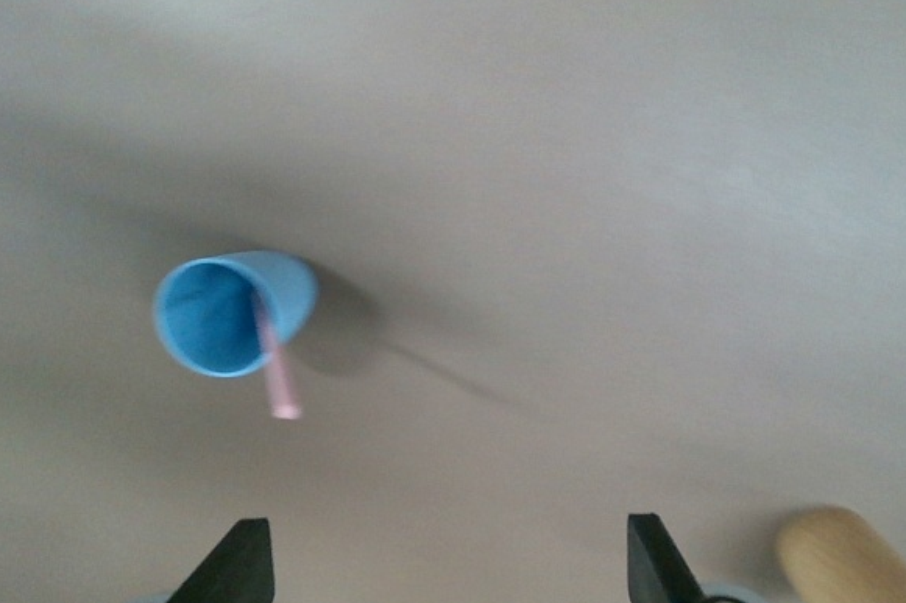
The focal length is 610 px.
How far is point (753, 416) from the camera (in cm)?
47.1
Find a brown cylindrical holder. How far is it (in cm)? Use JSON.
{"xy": [844, 571], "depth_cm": 42.4}
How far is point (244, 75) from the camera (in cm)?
43.2
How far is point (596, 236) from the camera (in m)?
0.445
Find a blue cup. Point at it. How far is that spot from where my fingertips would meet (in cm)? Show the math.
Where the fingertips would meet: at (453, 524), depth ≈ 16.4 cm
Blue cup: at (203, 306), depth ≈ 41.5 cm
Ahead = object depth − fingertip depth = 41.5 − 16.4 = 25.1 cm
Right of the fingertips ≈ -18.9 cm
Down from the fingertips ≈ -5.9 cm
Distance = √(ahead² + right² + down²) = √(25.1² + (-18.9)² + (-5.9)²) = 32.0 cm
